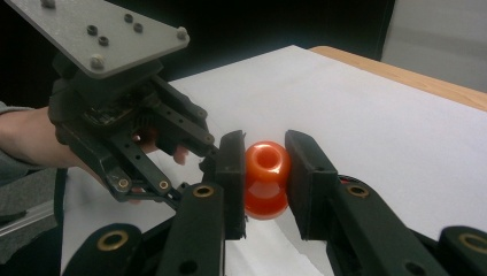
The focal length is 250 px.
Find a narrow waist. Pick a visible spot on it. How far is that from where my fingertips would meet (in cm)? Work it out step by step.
Where the fingertips would meet: pixel (262, 152), depth ≈ 11.2 cm
Narrow waist: pixel (267, 179), depth ≈ 9.0 cm
Ahead = object depth - fingertip depth = 9.0 - 11.2 = -2.2 cm
Right of the fingertips ≈ 0.0 cm
Down from the fingertips ≈ 0.9 cm
Distance = sqrt(ahead^2 + right^2 + down^2) = sqrt((-2.2)^2 + 0.0^2 + 0.9^2) = 2.4 cm
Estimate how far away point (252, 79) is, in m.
0.467
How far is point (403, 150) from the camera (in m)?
0.283
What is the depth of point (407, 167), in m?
0.262
